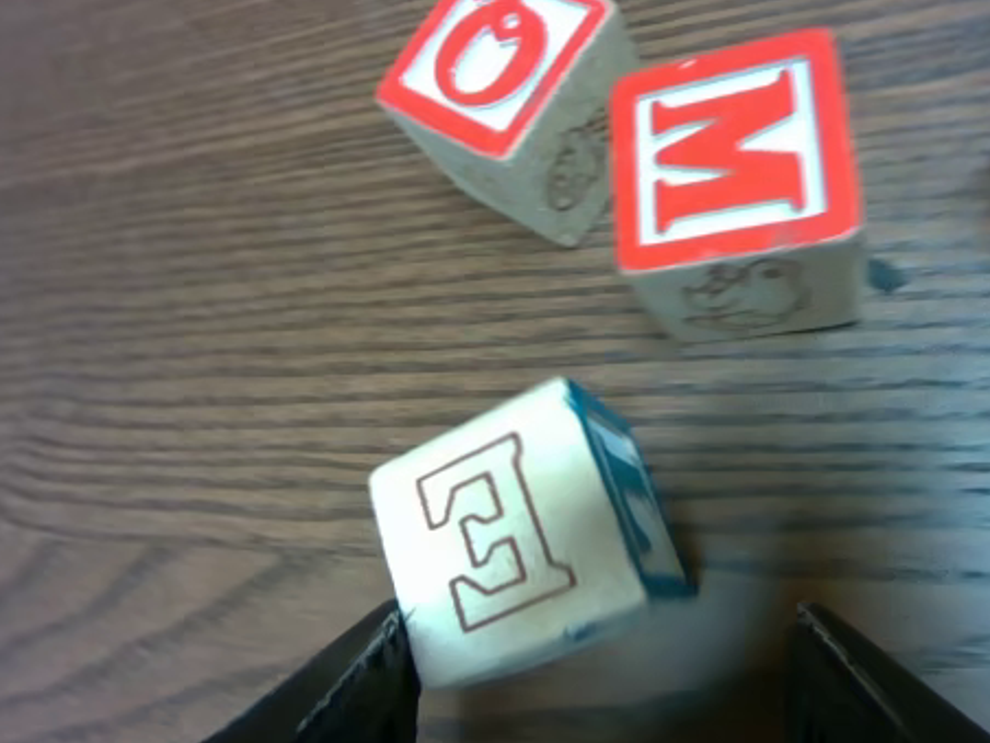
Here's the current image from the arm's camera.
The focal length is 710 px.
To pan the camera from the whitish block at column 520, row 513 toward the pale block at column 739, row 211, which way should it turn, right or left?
right
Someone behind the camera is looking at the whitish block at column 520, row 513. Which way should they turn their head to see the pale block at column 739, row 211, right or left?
right
